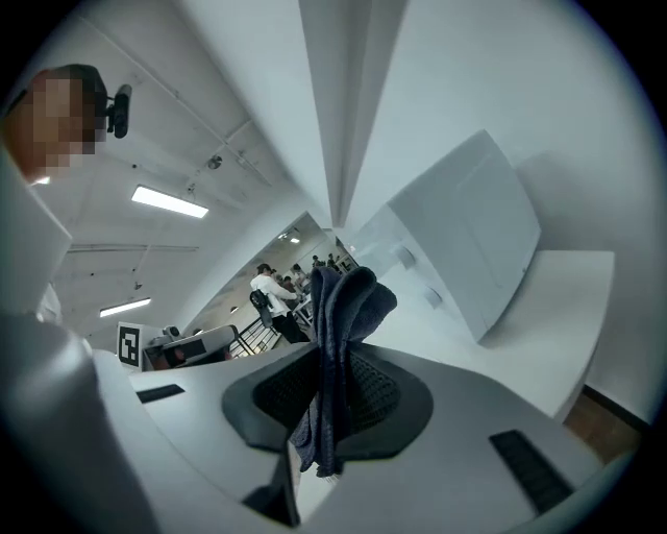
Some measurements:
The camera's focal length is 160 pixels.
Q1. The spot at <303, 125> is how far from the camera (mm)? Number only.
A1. 649

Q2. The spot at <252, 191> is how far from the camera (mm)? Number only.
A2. 3114

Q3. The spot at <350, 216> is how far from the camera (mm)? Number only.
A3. 1995

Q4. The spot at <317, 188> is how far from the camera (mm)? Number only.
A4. 1570

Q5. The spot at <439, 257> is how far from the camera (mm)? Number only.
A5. 173

